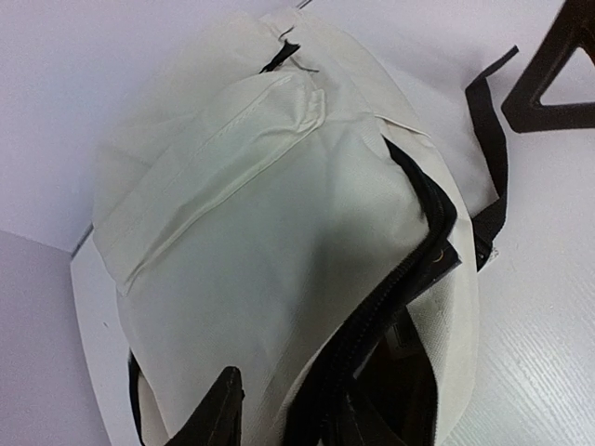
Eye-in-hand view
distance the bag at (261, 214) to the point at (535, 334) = 217mm.
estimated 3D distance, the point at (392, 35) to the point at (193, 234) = 326mm.
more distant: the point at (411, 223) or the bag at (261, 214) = The bag at (261, 214).
